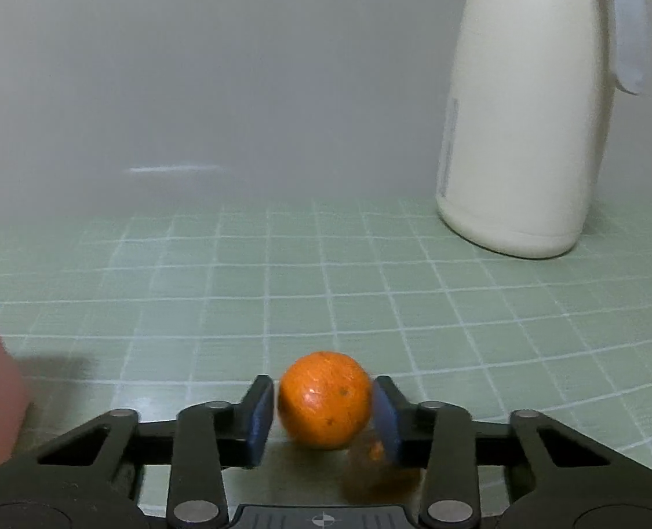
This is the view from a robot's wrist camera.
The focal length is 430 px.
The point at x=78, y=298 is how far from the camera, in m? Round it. That's 0.25 m.
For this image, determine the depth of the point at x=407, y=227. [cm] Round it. 34 cm from the camera.
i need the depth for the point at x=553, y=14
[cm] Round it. About 21 cm from the camera.
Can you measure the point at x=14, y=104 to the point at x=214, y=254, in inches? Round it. About 11 in apart.
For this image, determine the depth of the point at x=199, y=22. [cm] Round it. It's about 32 cm away.
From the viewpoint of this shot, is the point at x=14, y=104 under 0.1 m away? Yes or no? no
